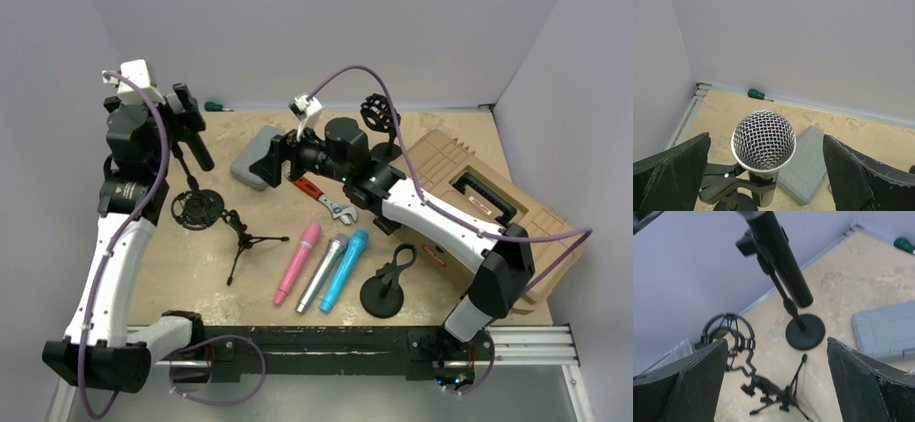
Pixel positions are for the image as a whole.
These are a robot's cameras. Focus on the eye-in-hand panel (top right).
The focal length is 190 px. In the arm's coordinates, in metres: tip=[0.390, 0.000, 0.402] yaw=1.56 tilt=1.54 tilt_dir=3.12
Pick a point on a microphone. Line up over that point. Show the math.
Microphone: at (763, 139)
Where the gripper would land: (766, 138)
Gap right in the image ≈ -0.003 m
Gap up in the image ≈ -0.005 m
Image right, in the arm's axes = (cos(yaw), sin(yaw)) = (cos(1.56), sin(1.56)) = (0.011, 1.000)
Image up, in the arm's axes = (-sin(yaw), cos(yaw)) = (-1.000, 0.011)
Move = gap right * image right + gap up * image up = -0.003 * (0.011, 1.000) + (-0.005) * (-1.000, 0.011) = (0.005, -0.003) m
Target = tip + move = (0.390, 0.000) + (0.005, -0.003) = (0.395, -0.003) m
Length of the move = sqrt(0.005^2 + (-0.003)^2) = 0.006 m
Lined up to begin with (within 0.02 m)? 0.006 < 0.02, so yes
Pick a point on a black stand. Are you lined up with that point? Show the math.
Black stand: at (719, 182)
Where the gripper would land: (766, 138)
Gap right in the image ≈ -0.042 m
Gap up in the image ≈ -0.012 m
Image right, in the arm's axes = (cos(yaw), sin(yaw)) = (cos(1.56), sin(1.56)) = (0.011, 1.000)
Image up, in the arm's axes = (-sin(yaw), cos(yaw)) = (-1.000, 0.011)
Move = gap right * image right + gap up * image up = -0.042 * (0.011, 1.000) + (-0.012) * (-1.000, 0.011) = (0.012, -0.042) m
Target = tip + move = (0.390, 0.000) + (0.012, -0.042) = (0.402, -0.042) m
Length of the move = sqrt(0.012^2 + (-0.042)^2) = 0.044 m
Lined up (within 0.02 m)? 0.044 >= 0.02, so no
